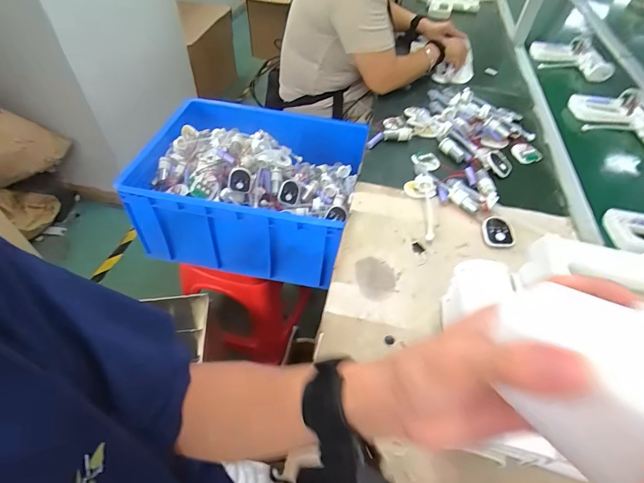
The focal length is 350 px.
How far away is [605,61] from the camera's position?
1075mm

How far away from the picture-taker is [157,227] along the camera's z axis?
30.92 inches

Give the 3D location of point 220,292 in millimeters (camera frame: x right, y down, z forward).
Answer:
(-286, 142, 971)

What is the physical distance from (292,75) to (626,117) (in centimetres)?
87.5

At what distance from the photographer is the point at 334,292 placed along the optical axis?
559 mm

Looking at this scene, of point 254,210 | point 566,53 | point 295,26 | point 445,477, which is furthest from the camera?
point 566,53

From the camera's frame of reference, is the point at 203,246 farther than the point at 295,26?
No

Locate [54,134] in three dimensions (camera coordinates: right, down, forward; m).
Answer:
(-1.053, -0.423, 1.346)

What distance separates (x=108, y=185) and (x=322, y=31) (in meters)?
1.25

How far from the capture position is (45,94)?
1254 millimetres

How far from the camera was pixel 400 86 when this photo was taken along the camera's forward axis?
0.97 metres

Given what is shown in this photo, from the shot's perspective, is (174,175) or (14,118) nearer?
(174,175)

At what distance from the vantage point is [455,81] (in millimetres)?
1024

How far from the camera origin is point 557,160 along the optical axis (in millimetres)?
781

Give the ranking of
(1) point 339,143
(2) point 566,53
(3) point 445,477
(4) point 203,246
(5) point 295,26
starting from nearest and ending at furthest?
(3) point 445,477 < (4) point 203,246 < (5) point 295,26 < (1) point 339,143 < (2) point 566,53

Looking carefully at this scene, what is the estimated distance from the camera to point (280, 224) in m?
0.72

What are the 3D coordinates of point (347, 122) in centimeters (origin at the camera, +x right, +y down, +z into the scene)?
(7.3, -34.5, 101.4)

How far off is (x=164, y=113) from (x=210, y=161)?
774 millimetres

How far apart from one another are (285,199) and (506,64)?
82.7 centimetres

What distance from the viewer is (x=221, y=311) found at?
0.98 metres

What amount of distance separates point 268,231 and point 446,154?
426 millimetres

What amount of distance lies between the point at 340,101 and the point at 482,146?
0.44m

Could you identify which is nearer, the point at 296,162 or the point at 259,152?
the point at 259,152
